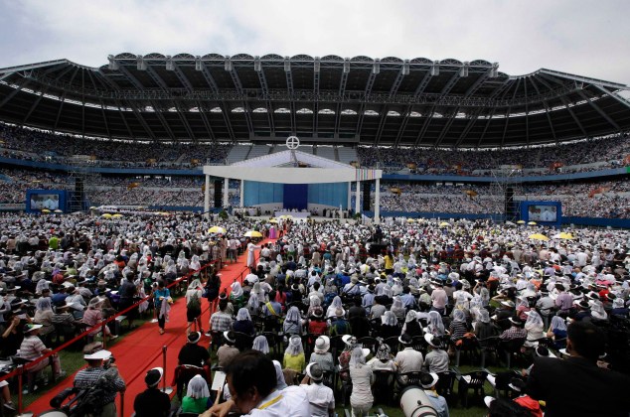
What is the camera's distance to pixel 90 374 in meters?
4.84

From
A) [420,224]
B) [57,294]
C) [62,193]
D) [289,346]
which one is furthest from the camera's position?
[62,193]

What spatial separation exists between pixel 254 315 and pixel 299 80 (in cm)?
4812

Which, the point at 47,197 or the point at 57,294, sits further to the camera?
the point at 47,197

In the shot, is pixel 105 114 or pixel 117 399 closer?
pixel 117 399

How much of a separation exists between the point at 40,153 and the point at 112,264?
189ft

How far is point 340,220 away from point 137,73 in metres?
35.8

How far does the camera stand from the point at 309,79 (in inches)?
2020

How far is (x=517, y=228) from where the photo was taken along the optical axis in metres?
35.2

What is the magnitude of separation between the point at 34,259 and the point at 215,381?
1173 centimetres

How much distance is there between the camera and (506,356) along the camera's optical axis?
792cm

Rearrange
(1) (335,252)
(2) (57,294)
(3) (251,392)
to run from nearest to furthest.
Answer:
(3) (251,392) < (2) (57,294) < (1) (335,252)

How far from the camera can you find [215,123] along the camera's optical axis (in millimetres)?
62281

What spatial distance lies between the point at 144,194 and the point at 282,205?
25.2 meters

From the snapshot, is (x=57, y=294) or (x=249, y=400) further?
(x=57, y=294)

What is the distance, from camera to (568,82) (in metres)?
47.6

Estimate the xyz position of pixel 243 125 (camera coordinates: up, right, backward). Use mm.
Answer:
(14747, -12628, -62938)

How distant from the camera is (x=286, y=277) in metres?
12.0

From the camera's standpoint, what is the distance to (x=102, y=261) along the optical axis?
13562mm

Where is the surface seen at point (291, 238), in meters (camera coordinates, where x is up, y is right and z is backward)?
(-1.81, -1.40, -21.17)

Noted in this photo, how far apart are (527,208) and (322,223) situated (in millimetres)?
24260

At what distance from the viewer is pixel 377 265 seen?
49.5 feet

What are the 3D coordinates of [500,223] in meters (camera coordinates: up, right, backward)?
(-1.86, 22.32, -42.66)
